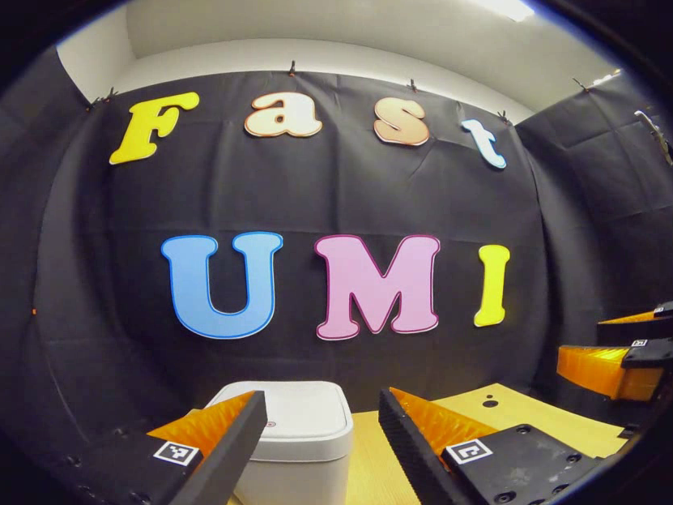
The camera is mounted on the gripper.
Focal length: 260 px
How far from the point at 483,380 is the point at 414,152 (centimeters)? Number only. 94.5
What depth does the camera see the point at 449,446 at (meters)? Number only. 0.063
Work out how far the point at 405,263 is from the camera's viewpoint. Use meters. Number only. 0.695
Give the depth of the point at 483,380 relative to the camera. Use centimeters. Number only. 74.9
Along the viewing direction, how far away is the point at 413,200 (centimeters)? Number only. 71.8
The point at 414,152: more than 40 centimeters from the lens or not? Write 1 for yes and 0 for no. 1
